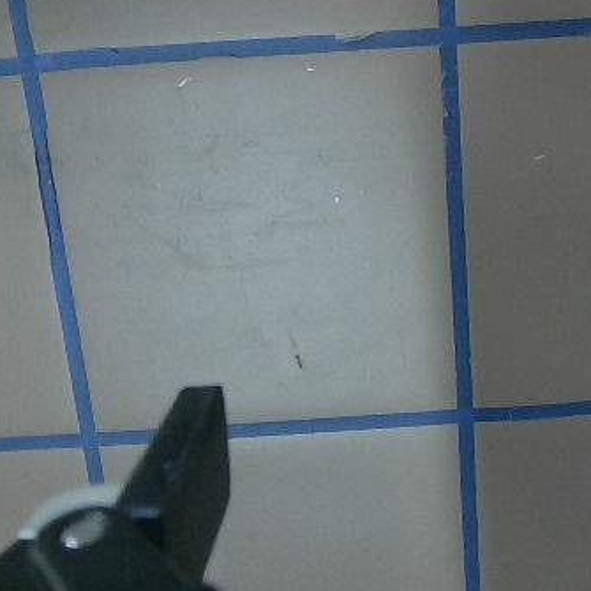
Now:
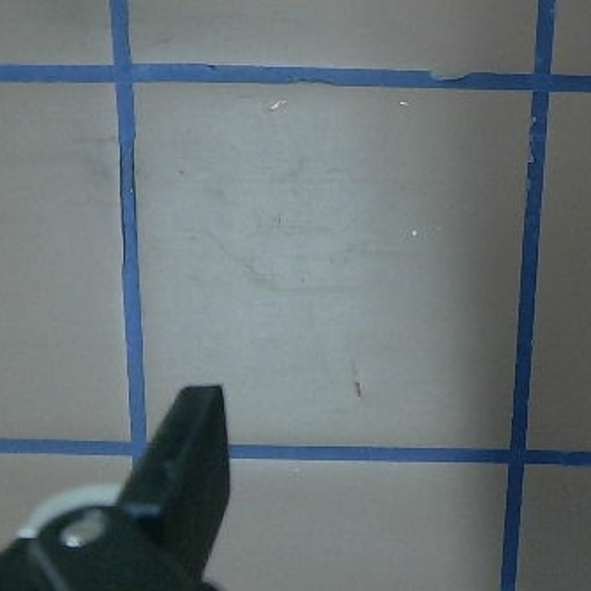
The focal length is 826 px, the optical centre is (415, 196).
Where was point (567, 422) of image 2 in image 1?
[512, 377]
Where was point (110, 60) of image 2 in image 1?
[12, 53]
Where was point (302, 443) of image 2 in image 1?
[249, 420]
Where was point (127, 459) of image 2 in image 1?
[78, 451]
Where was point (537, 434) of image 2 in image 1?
[483, 392]
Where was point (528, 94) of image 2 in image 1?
[435, 49]
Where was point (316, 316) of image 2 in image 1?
[248, 292]
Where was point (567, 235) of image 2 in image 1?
[490, 188]
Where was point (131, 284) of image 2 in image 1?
[61, 276]
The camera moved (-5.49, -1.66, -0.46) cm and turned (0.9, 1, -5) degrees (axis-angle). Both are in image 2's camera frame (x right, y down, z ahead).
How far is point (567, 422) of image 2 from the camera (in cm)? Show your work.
Same point in image 1: (512, 377)
Lens distortion: small
With the camera's turn undone = (512, 377) rotated by (-0.9, -1, 5) degrees = (481, 397)
Parallax in x = 481 - 567 = -86 px
Pixels from centre = 481 - 415 = 66 px
Depth = (focal length · move right - pixels from centre · move ahead) / parallax = (826 · (-5.49) - 66 · (-0.46)) / (-86) = (-4534.74 - (-30.36)) / (-86) = -4504.38 / (-86) = 52.4 cm
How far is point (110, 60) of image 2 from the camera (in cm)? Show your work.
Same point in image 1: (12, 53)
Lens distortion: small
With the camera's turn undone = (12, 53) rotated by (-0.9, -1, 5) degrees = (9, 30)
Parallax in x = 9 - 110 = -101 px
Pixels from centre = 9 - 415 = -406 px
Depth = (focal length · move right - pixels from centre · move ahead) / parallax = (826 · (-5.49) - (-406) · (-0.46)) / (-101) = (-4534.74 - 186.76) / (-101) = -4721.5 / (-101) = 46.7 cm
